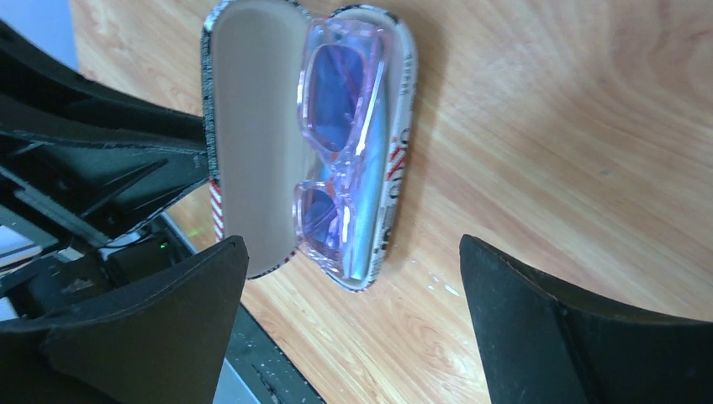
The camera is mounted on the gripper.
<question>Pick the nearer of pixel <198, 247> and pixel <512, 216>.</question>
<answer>pixel <512, 216></answer>
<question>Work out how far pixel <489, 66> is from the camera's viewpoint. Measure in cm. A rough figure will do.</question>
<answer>about 16 cm</answer>
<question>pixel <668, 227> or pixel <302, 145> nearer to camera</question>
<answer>pixel <668, 227></answer>
